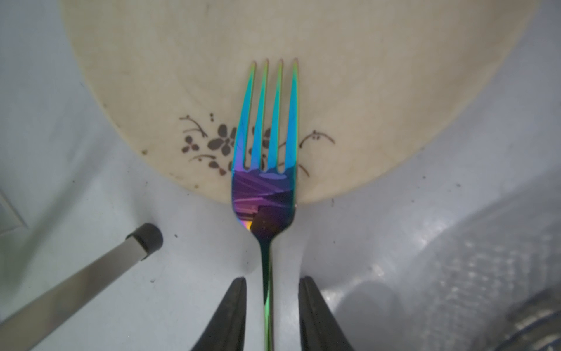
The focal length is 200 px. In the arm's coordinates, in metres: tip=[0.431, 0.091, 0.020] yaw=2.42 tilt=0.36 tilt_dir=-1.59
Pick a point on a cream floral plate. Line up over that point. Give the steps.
Cream floral plate: pixel (364, 91)
Spot straight below the gripper: (277, 285)
Error right in the image ≈ 0.034 m
Error up in the image ≈ 0.085 m
Image right, in the arm's axes = (cos(yaw), sin(yaw)) = (cos(2.42), sin(2.42)) = (-0.751, 0.661)
Image up, in the arm's axes = (-sin(yaw), cos(yaw)) = (-0.661, -0.751)
Move = error right × image right + error up × image up = 0.034 × (-0.751, 0.661) + 0.085 × (-0.661, -0.751) = (-0.082, -0.041) m
New position = tip + move = (0.431, 0.091) + (-0.082, -0.041) = (0.349, 0.050) m
Distance to move = √((-0.082)² + (-0.041)²) = 0.092 m
Already lined up (within 0.02 m)? 0.092 ≥ 0.02, so no
